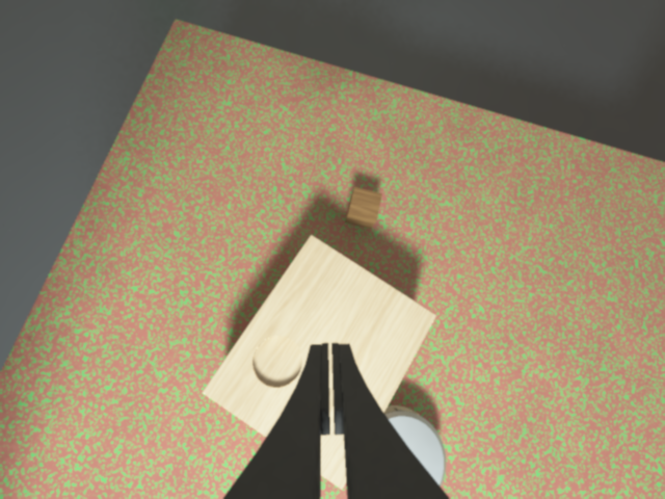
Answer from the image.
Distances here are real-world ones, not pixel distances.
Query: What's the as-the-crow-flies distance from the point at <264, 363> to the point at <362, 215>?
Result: 18.2 cm
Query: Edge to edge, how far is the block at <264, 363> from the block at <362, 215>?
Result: 5.4 cm
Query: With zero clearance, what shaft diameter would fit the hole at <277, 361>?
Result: 4.2 cm
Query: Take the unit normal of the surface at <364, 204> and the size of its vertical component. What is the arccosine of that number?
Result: 0°
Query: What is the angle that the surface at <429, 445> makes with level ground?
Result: 0°
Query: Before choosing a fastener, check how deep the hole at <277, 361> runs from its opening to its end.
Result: 0.6 cm
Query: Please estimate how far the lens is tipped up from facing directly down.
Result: 15°
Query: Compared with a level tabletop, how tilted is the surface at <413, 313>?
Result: 0°
